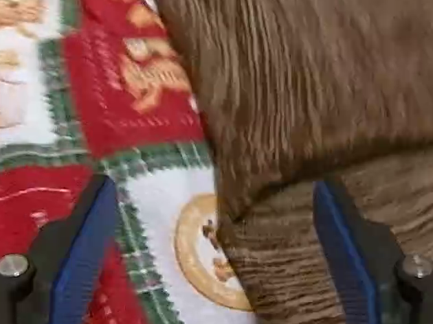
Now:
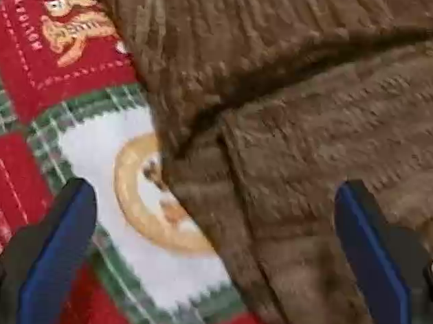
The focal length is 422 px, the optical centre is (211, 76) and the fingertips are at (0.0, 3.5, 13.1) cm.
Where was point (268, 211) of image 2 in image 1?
[305, 282]
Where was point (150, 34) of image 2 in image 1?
[226, 101]
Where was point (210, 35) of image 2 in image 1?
[278, 112]
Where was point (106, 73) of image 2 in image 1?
[178, 128]
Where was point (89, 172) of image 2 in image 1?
[153, 220]
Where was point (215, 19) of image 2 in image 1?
[283, 97]
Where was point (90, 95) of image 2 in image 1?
[162, 147]
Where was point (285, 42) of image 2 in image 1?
[342, 132]
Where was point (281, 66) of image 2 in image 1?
[336, 155]
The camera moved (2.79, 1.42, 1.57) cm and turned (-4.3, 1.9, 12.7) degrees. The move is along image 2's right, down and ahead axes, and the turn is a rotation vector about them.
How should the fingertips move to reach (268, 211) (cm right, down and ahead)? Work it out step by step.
In image 1: (305, 282)
Lens distortion: too large to triangulate
Depth ≈ 14.2 cm
Right of the camera ≈ 2.0 cm
Down from the camera ≈ 4.7 cm
Offset = (right, down, depth) − fingertips = (2.0, 4.7, 14.2) − (0.0, 3.5, 13.1) = (2.0, 1.2, 1.1) cm
Would the fingertips close on that exact spot? maybe
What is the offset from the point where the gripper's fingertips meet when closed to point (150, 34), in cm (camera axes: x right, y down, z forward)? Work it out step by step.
In image 1: (226, 101)
Lens distortion: small
With the camera's turn undone = (226, 101) rotated by (4.3, -1.9, -12.7) degrees = (214, 67)
Shift in x = 214 − 150 = 64 px
Pixels from centre = 214 − 211 = 3 px
Depth = (focal length × move right − pixels from centre × move ahead) ÷ shift = (422 × 2.79 − 3 × 1.57) ÷ 64 = (1177.38 − 4.71) ÷ 64 = 1172.67 ÷ 64 = 18.3 cm
Right of the camera = (x − centre x) × depth ÷ focal length = (150 − 211) × 18.3 ÷ 422 = -2.6 cm
Down from the camera = (y − centre y) × depth ÷ focal length = (34 − 76) × 18.3 ÷ 422 = -1.8 cm
Offset = (right, down, depth) − fingertips = (-2.6, -1.8, 18.3) − (0.0, 3.5, 13.1) = (-2.6, -5.3, 5.2) cm
Would the fingertips close on that exact spot? no
